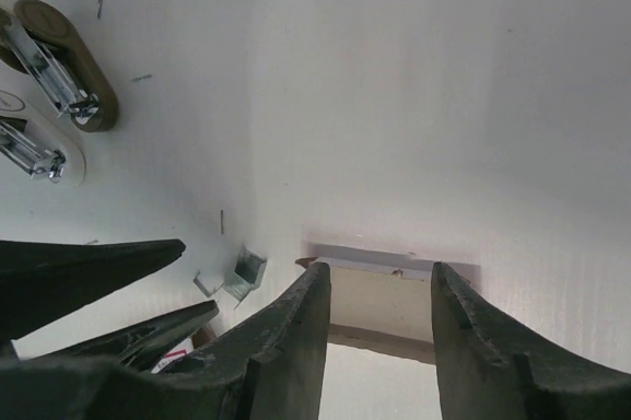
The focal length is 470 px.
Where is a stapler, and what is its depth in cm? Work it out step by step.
Location: (38, 44)
Opposite edges: (1, 58), (44, 2)
Size in pixels = sqrt((44 - 1)^2 + (58 - 2)^2) = 71 px
Real size: about 3.4 cm
Distance = focal length * real size / size in pixels = 470 * 3.4 / 71 = 22.5 cm
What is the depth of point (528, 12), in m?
0.17
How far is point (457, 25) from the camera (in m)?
0.18
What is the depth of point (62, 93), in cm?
22.7
